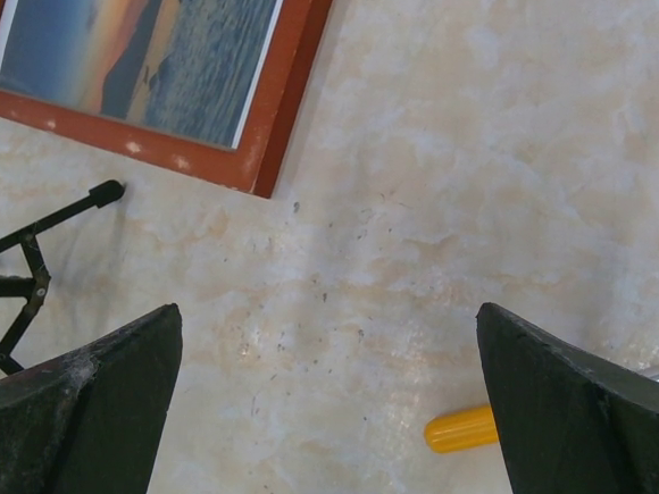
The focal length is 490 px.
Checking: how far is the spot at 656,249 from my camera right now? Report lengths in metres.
0.21 m.
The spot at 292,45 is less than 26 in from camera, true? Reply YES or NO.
YES.
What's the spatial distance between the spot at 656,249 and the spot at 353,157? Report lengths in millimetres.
156 mm.
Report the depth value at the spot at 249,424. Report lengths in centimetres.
29 cm.
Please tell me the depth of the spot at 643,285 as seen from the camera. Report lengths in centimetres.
21 cm.
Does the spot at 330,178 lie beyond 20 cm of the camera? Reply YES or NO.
YES.
